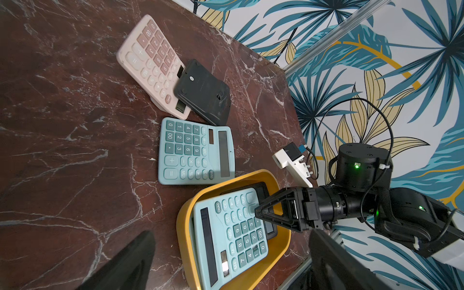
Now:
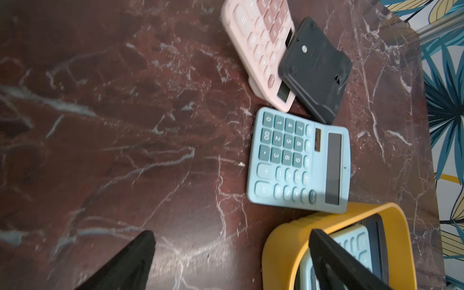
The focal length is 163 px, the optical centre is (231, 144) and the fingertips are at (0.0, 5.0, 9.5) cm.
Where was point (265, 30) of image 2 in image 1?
[156, 67]
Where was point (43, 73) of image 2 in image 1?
out of view
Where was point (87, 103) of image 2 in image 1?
out of view
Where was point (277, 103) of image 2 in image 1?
[175, 113]
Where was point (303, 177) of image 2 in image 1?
[202, 162]
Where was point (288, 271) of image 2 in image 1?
[184, 215]
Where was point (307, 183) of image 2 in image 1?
[205, 165]
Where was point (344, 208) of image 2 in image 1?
[233, 176]
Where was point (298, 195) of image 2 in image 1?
[200, 174]
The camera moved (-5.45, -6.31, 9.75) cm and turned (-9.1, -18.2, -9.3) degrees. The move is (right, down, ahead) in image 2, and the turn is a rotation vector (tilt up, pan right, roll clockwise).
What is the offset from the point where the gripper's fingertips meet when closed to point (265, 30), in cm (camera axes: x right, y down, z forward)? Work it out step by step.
Same point in image 1: (156, 67)
Lens distortion: small
Without the rotation = (156, 67) rotated by (9.1, 18.2, 9.3) degrees = (223, 33)
Parallax in x = 223 - 265 = -42 px
Pixels from centre = 223 - 231 = -8 px
Depth = (focal length * move right - pixels from centre * move ahead) / parallax = (163 * (-5.45) - (-8) * 9.75) / (-42) = (-888.35 - (-78)) / (-42) = -810.35 / (-42) = 19.3 cm
Right of the camera ~ 4.0 cm
Down from the camera ~ -12.7 cm
Offset = (right, down, depth) - fingertips = (4.0, -12.7, 19.3) - (0.0, 5.0, 9.5) = (4.0, -17.7, 9.8) cm
Between the fingers? no
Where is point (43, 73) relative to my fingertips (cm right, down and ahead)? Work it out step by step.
Same point in image 1: out of view, so can't triangulate
Depth by eye ~ 14.1 cm
Right of the camera ~ -16.4 cm
Down from the camera ~ -5.8 cm
Offset = (right, down, depth) - fingertips = (-16.4, -5.8, 14.1) - (0.0, 5.0, 9.5) = (-16.4, -10.8, 4.6) cm
Between the fingers? no
